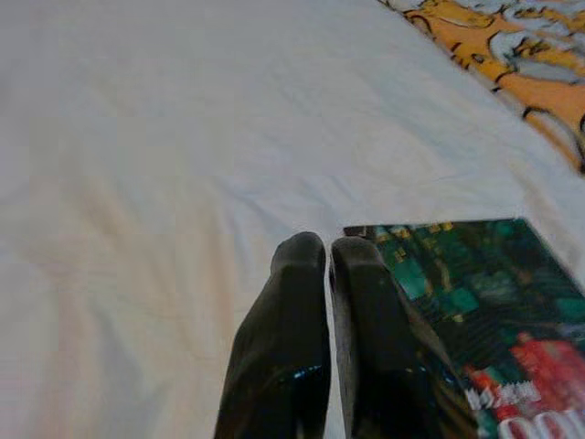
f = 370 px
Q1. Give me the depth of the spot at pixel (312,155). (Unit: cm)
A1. 34.1 centimeters

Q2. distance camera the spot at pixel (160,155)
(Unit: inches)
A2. 12.5 inches

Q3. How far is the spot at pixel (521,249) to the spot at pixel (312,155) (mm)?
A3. 183 millimeters

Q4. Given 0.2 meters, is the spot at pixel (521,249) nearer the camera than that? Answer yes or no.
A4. no

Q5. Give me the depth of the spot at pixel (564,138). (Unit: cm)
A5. 39.5 centimeters

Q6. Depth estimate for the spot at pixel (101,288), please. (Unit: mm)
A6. 223 millimeters

